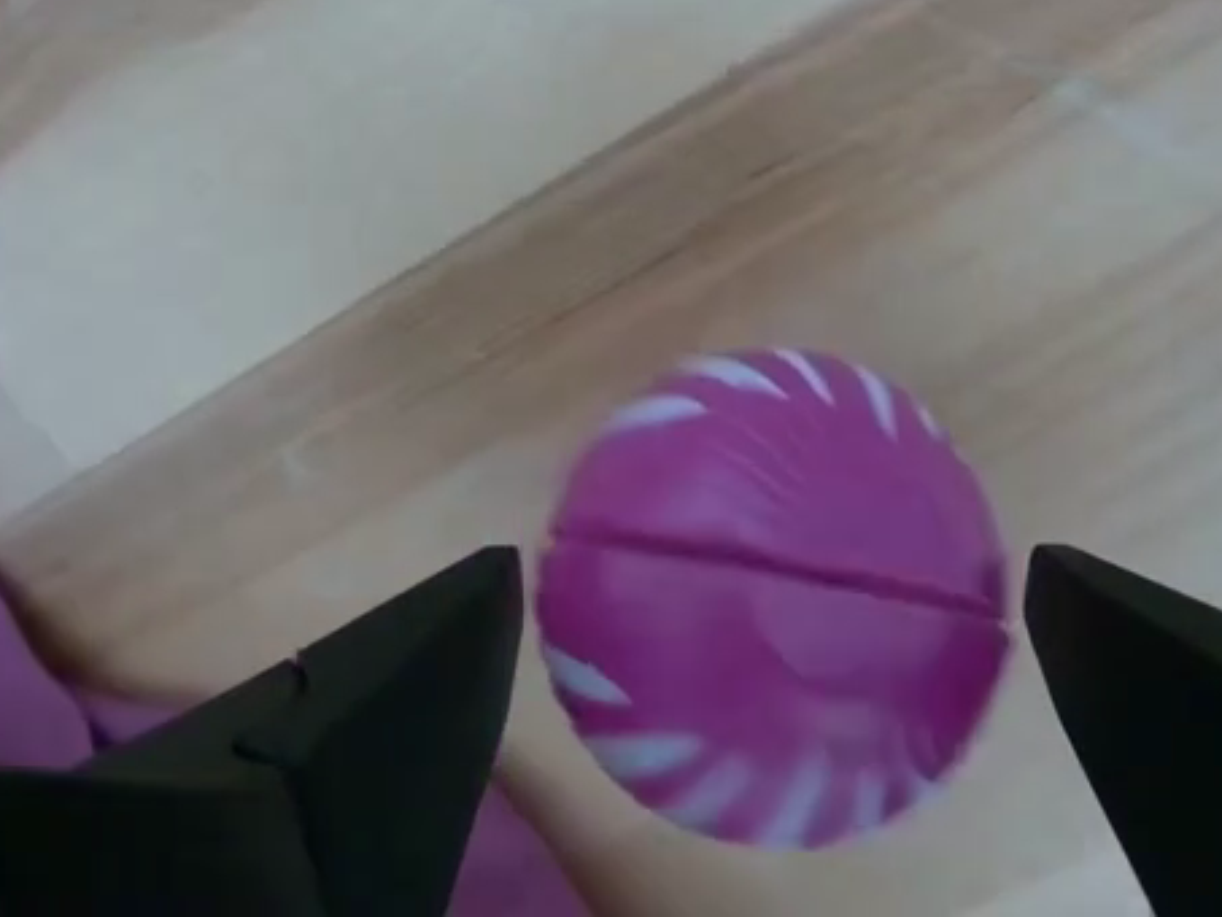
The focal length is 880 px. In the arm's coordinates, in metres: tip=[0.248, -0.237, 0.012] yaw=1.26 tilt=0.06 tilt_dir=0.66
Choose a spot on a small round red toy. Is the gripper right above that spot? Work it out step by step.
Small round red toy: pixel (770, 608)
Where the gripper would land: (783, 592)
Gap right in the picture ≈ -0.005 m
Gap up in the picture ≈ 0.011 m
Picture right, in the arm's axes = (cos(yaw), sin(yaw)) = (cos(1.26), sin(1.26)) = (0.306, 0.952)
Picture up, in the arm's axes = (-sin(yaw), cos(yaw)) = (-0.952, 0.306)
Move = gap right · picture right + gap up · picture up = -0.005 · (0.306, 0.952) + 0.011 · (-0.952, 0.306) = (-0.012, -0.001) m
Target = tip + move = (0.248, -0.237) + (-0.012, -0.001) = (0.236, -0.238) m
Distance to move = √((-0.012)² + (-0.001)²) = 0.012 m
Lined up (within 0.02 m)? 0.012 < 0.02, so yes
